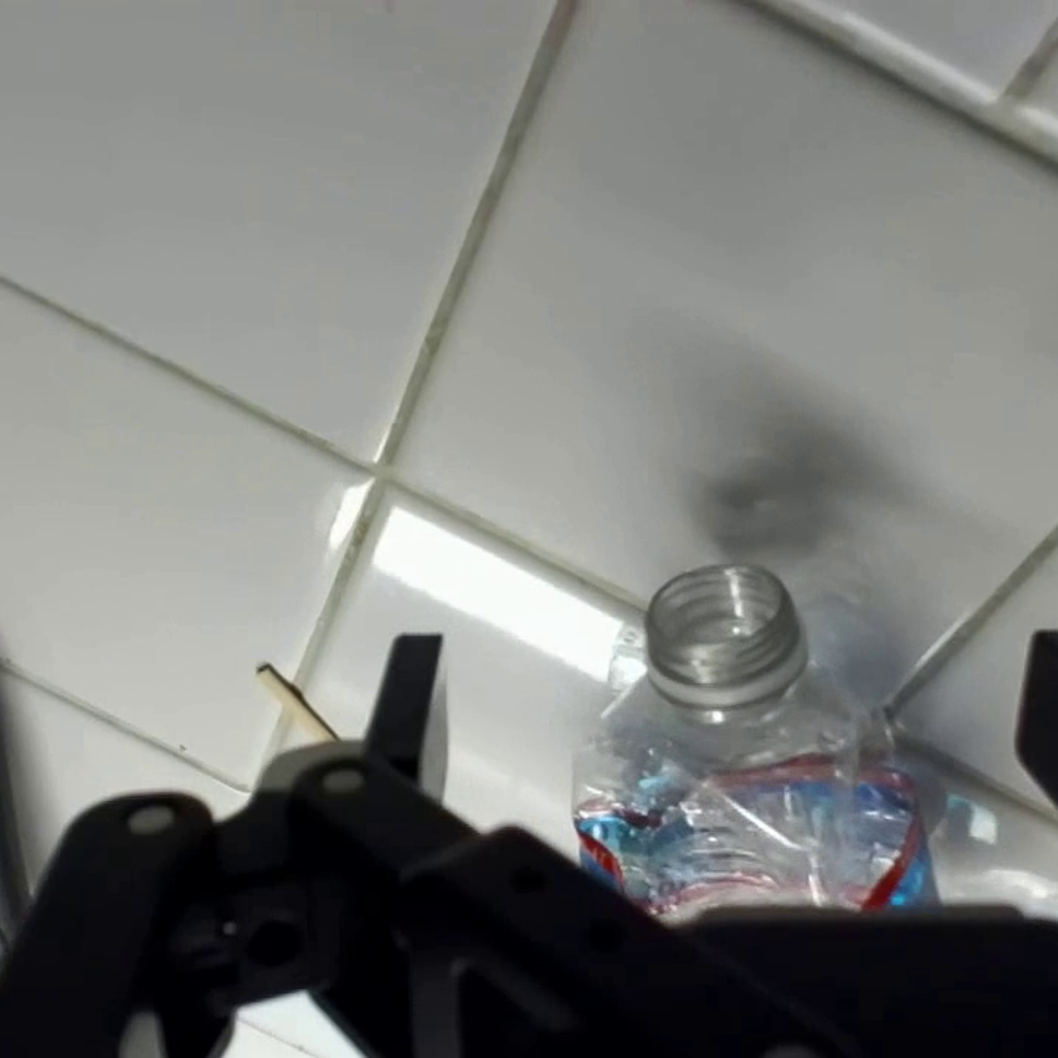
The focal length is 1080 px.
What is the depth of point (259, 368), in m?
0.201
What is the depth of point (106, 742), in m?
0.276
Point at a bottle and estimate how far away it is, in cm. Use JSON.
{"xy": [742, 788], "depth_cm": 18.7}
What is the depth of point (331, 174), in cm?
17.6
